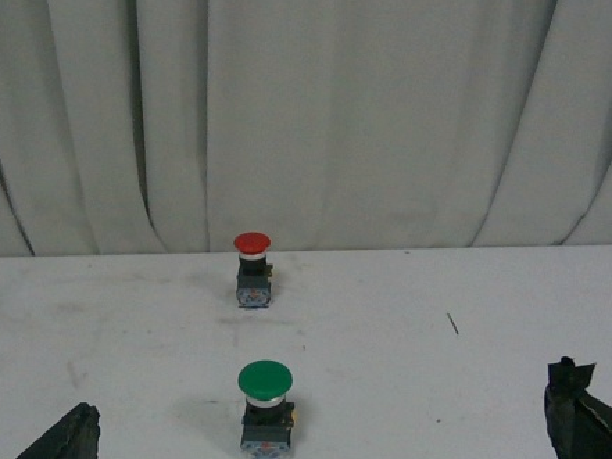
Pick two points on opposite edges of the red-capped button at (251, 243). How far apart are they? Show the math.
True span ≈ 3.7 cm
Endpoints: (233, 243), (269, 243)
Span in the image = 269 − 233 = 36 px
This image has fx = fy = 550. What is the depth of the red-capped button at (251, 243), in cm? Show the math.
Distance from the camera = focal length × true span ÷ span in the image = 550 × 3.7 ÷ 36 = 56.5 cm
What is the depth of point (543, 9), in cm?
53.4
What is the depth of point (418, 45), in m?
0.552
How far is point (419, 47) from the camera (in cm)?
55.4
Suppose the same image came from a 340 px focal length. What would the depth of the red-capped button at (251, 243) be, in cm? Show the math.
Distance from the camera = focal length × true span ÷ span in the image = 340 × 3.7 ÷ 36 = 34.9 cm
